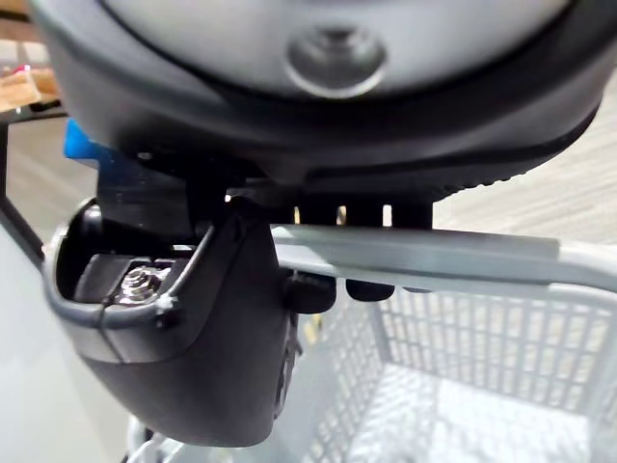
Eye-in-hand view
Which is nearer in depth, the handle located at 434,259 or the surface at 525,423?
handle located at 434,259
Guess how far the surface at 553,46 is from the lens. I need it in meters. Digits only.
0.045
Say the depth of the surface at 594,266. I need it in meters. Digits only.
0.074
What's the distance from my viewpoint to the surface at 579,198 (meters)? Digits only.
0.772
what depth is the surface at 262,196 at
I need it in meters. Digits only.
0.088
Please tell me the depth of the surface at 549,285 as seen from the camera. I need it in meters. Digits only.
0.080
